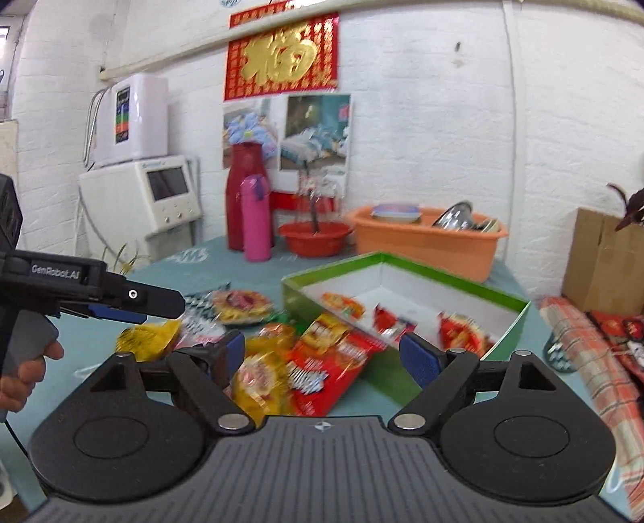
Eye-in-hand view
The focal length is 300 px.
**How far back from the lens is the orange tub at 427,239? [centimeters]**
Maybe 51.1 cm.

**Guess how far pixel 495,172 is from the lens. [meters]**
It's roughly 0.659 m from the lens.

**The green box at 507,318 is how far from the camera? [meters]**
About 0.352 m.

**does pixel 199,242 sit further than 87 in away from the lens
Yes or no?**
no

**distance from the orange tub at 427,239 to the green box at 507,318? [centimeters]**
Somewhere around 20.9 cm.

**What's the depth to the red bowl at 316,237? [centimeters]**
It's 67.6 cm away.

